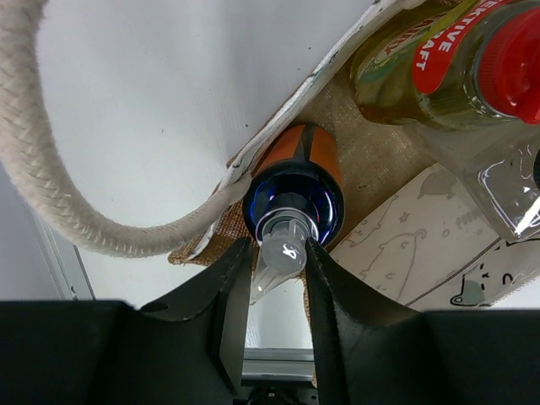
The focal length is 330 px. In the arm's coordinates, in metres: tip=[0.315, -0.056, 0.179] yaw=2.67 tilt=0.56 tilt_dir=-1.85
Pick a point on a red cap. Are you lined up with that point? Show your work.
Red cap: pixel (509, 73)
Going straight down, the gripper lands at: (276, 245)
Error right in the image: about 0.069 m
Error up in the image: about 0.070 m
Image right, in the arm's axes = (cos(yaw), sin(yaw)) = (cos(2.67), sin(2.67)) = (-0.891, 0.454)
Image up, in the arm's axes = (-sin(yaw), cos(yaw)) = (-0.454, -0.891)
Move = error right * image right + error up * image up = 0.069 * (-0.891, 0.454) + 0.070 * (-0.454, -0.891) = (-0.093, -0.031) m
New position = tip + move = (0.315, -0.056) + (-0.093, -0.031) = (0.222, -0.087) m
Length of the move = sqrt((-0.093)^2 + (-0.031)^2) = 0.098 m
Lined up (within 0.02 m)? 0.098 >= 0.02, so no
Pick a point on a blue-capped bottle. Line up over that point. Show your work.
Blue-capped bottle: pixel (293, 200)
Going straight down, the gripper lands at: (276, 245)
Error right in the image: about 0.007 m
Error up in the image: about 0.018 m
Image right, in the arm's axes = (cos(yaw), sin(yaw)) = (cos(2.67), sin(2.67)) = (-0.891, 0.454)
Image up, in the arm's axes = (-sin(yaw), cos(yaw)) = (-0.454, -0.891)
Move = error right * image right + error up * image up = 0.007 * (-0.891, 0.454) + 0.018 * (-0.454, -0.891) = (-0.014, -0.013) m
New position = tip + move = (0.315, -0.056) + (-0.014, -0.013) = (0.301, -0.069) m
Length of the move = sqrt((-0.014)^2 + (-0.013)^2) = 0.019 m
Lined up to begin with (within 0.02 m)? 0.019 < 0.02, so yes
